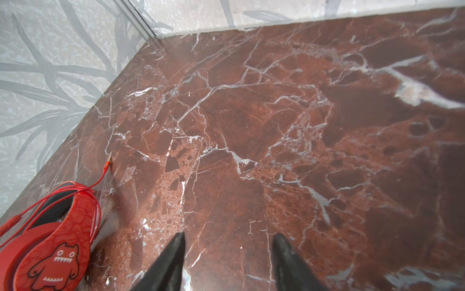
To center the gripper on the red headphones, go left or right? Format: JSON
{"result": "left"}
how far ahead along the gripper direction is the red headphones
Use cm. Format: JSON
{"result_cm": 4.3}
in gripper frame, up/down to the red headphones in cm? Format: JSON Use signs: + is up.
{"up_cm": -8.8}
